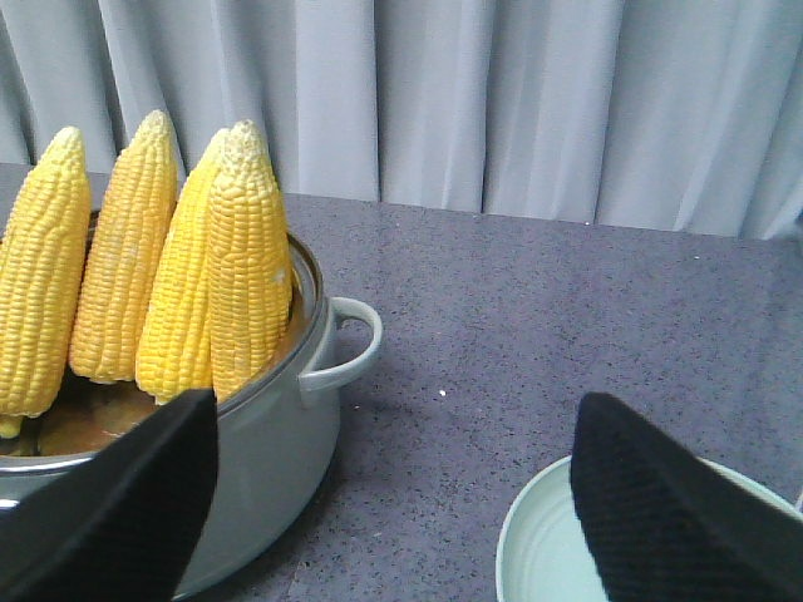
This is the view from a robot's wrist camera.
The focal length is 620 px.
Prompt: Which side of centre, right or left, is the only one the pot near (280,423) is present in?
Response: left

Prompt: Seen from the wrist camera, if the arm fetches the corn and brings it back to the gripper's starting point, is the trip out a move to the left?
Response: yes

